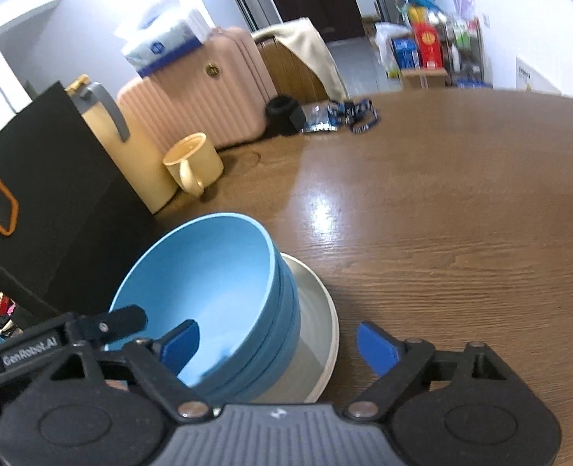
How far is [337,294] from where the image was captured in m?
0.295

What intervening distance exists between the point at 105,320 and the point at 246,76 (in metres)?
0.486

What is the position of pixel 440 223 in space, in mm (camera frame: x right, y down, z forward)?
(180, -14, 304)

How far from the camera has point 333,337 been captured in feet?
0.739

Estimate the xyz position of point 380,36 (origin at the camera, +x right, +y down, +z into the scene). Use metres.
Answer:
(0.704, -1.494, 1.723)

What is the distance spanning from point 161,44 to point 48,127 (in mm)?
239

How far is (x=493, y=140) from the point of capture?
36.2 centimetres

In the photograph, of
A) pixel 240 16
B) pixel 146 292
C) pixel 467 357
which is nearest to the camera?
pixel 467 357

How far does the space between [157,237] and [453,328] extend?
1.569 ft

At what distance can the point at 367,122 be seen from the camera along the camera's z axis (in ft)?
1.626

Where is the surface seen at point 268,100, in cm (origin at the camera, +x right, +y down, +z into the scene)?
(-3.5, -27.7, 55.7)

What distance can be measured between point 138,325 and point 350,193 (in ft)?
1.018

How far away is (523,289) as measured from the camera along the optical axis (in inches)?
8.46

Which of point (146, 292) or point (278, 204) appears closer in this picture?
point (146, 292)

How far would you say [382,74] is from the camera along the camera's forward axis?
259.8 cm

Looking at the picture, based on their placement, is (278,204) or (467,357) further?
(278,204)

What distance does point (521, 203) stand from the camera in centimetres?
27.5

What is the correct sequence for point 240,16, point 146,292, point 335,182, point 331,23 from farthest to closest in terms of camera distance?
point 331,23 > point 240,16 > point 335,182 > point 146,292

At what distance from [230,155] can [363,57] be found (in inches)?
136.61

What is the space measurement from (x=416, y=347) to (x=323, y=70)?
0.755 m

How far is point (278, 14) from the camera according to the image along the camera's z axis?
3672 millimetres

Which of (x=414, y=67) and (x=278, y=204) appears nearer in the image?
(x=278, y=204)

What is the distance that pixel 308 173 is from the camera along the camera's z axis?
0.451 meters
